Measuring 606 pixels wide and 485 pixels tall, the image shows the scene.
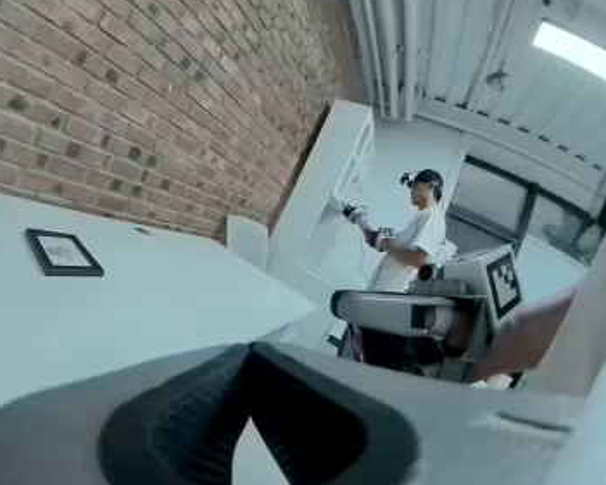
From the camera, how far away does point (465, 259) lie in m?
0.24

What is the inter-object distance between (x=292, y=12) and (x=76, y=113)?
110.7 cm

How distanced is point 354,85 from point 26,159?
237.8 centimetres

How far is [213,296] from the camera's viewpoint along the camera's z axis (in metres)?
0.61

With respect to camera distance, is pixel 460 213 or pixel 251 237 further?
pixel 460 213

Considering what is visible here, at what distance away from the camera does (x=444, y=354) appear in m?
0.23

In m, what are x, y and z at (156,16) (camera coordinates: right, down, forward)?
(-0.398, -0.662, 0.514)

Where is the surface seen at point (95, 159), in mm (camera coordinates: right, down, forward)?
(-591, -236, 578)

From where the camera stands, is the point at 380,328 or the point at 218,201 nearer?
the point at 380,328

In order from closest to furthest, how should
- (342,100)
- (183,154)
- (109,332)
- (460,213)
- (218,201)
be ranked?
(109,332), (183,154), (218,201), (342,100), (460,213)

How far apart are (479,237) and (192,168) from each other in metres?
3.24

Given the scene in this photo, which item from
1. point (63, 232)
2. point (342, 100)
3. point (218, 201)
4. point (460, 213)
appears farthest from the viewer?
point (460, 213)

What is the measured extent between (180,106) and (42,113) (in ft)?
1.49

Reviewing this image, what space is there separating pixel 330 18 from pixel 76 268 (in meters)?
1.83

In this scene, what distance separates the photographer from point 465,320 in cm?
22.3

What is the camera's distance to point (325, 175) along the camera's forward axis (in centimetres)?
166.8

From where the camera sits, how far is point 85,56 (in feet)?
1.35

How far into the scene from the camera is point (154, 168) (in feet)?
2.57

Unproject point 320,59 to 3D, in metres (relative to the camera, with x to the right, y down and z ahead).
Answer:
(0.148, -1.128, 1.413)

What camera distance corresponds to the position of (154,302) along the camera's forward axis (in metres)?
0.43

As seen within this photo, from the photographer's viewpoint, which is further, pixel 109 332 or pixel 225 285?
pixel 225 285

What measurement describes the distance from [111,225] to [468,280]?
0.84 metres

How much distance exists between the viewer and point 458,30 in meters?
1.66
